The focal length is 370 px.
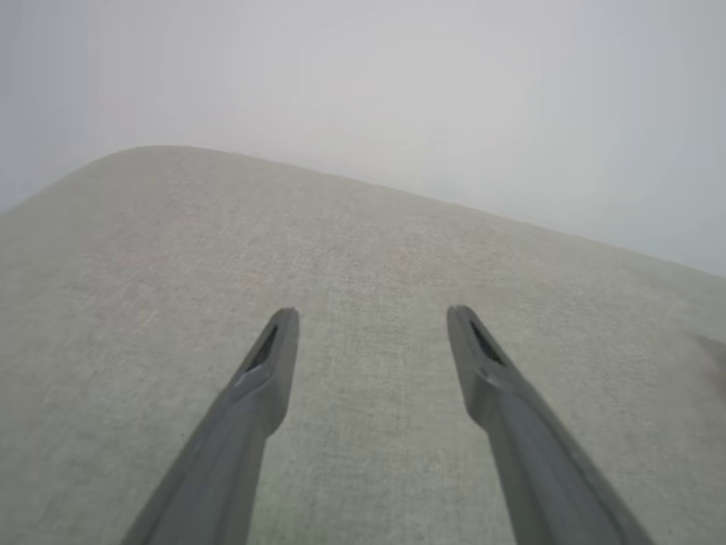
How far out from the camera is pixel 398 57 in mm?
493

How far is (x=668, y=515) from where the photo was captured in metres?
0.166

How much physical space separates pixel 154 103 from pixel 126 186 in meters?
0.284

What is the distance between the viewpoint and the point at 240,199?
1.091 ft

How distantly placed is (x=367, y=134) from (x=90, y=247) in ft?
1.306

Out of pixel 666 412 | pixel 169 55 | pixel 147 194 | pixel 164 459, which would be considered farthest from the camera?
pixel 169 55

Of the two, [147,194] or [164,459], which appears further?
[147,194]

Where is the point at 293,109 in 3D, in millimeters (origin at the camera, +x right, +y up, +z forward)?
(-97, 231, 535)

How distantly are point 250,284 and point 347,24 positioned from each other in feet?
1.320

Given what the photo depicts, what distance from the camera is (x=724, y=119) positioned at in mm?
501

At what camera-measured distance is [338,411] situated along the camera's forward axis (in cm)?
18.2

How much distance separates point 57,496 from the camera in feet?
0.450

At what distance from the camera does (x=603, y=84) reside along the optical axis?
493 mm

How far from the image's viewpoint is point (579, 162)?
0.553 m

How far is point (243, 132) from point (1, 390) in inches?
18.45

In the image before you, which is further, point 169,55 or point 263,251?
point 169,55

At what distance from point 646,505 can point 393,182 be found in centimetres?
49.9

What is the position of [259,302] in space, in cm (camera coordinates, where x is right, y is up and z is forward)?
(-6.3, -1.8, 23.0)

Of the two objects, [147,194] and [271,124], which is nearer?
[147,194]

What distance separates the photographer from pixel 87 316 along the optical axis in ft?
0.672

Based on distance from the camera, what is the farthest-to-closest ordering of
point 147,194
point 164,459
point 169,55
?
1. point 169,55
2. point 147,194
3. point 164,459

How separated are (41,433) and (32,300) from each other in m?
0.092

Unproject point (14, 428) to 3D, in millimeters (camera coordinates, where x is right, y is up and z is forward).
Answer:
(-148, -66, 154)
